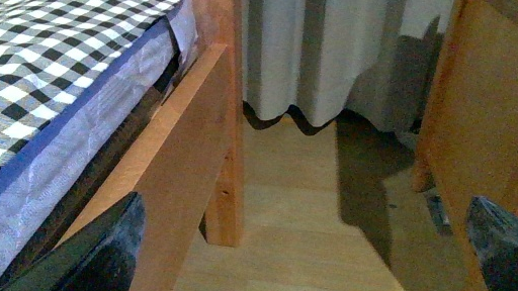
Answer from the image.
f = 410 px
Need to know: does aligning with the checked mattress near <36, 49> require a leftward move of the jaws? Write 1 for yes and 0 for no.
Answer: 1
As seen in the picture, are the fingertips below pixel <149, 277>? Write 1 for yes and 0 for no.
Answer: 0
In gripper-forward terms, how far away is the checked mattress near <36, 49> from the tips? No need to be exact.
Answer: 7 inches
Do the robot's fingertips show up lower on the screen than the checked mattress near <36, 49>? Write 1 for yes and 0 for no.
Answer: 1
